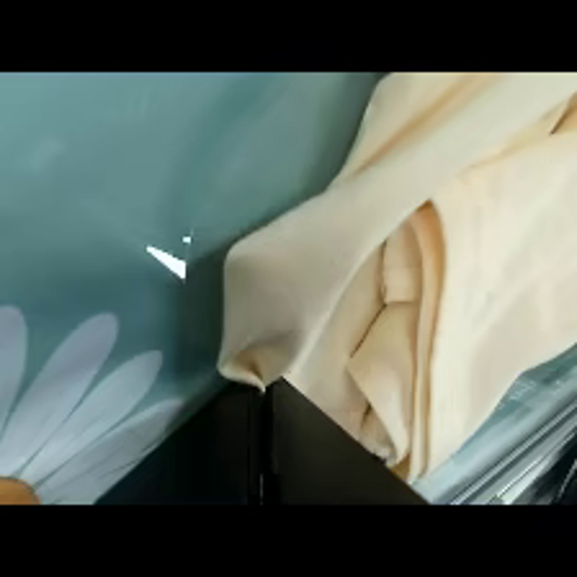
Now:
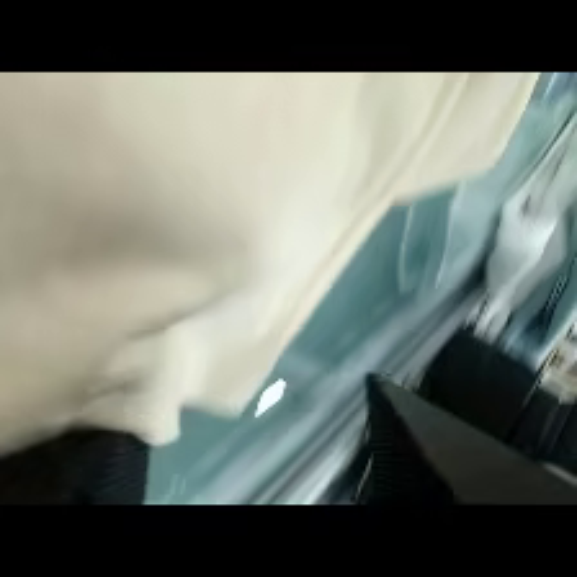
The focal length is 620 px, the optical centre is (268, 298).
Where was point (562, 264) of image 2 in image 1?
out of view
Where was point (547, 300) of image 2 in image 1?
out of view
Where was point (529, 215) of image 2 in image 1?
out of view
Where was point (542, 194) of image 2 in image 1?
out of view
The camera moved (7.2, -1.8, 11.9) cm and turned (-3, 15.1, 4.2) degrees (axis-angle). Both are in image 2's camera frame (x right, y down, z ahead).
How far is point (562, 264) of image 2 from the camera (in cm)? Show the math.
Match in image 1: out of view, so can't triangulate
Depth by eye ~ 50.7 cm
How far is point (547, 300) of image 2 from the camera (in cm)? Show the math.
Match in image 1: out of view, so can't triangulate
Depth by eye ~ 53.3 cm
